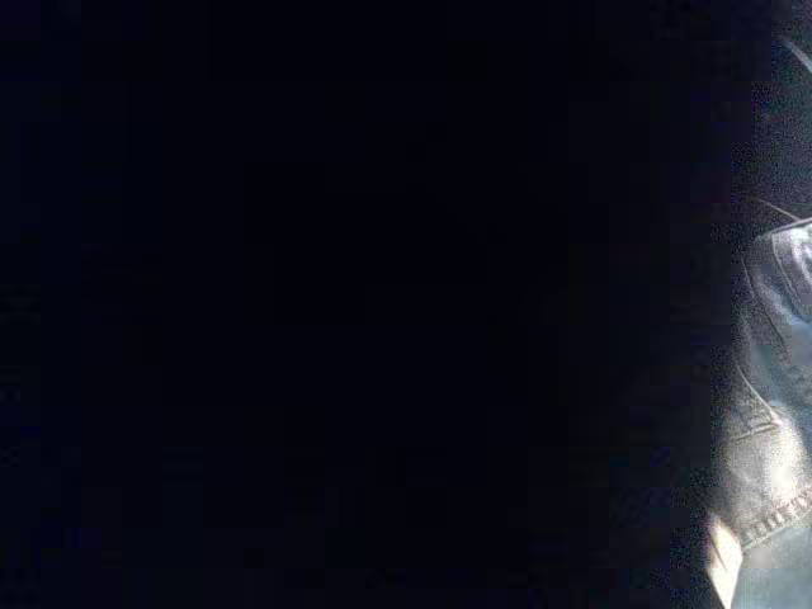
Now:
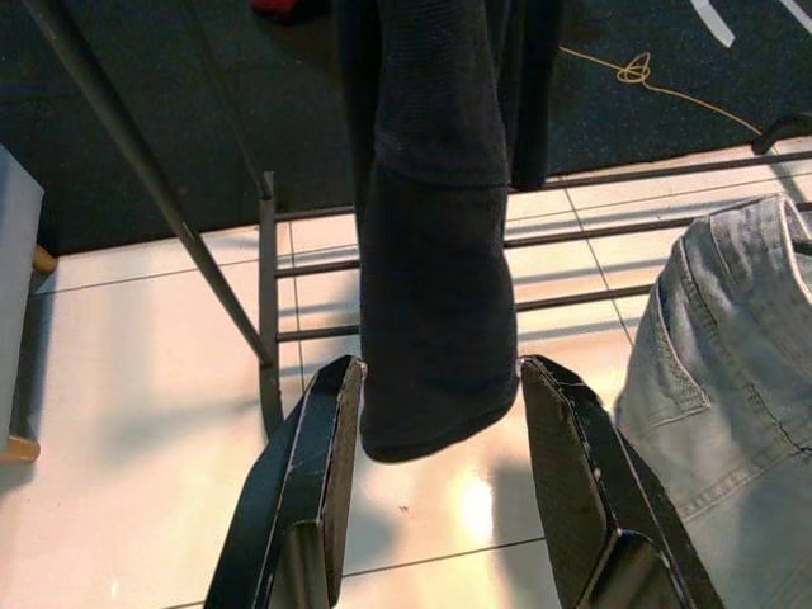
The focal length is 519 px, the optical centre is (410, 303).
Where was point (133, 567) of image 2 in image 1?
out of view
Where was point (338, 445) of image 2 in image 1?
on the gripper
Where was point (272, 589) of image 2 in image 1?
on the gripper
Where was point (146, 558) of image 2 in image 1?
out of view
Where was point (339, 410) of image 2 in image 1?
on the gripper
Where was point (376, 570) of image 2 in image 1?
out of view
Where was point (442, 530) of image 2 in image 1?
out of view
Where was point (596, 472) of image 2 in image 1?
on the gripper
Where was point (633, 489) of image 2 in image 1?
on the gripper
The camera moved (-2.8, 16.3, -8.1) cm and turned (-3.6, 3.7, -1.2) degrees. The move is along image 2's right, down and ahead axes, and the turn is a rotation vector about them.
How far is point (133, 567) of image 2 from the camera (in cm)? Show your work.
Same point in image 1: out of view, so can't triangulate
Depth ≈ 71.9 cm
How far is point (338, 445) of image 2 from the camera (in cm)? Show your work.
Same point in image 1: it moves with the camera, so can't triangulate
Depth ≈ 8.0 cm
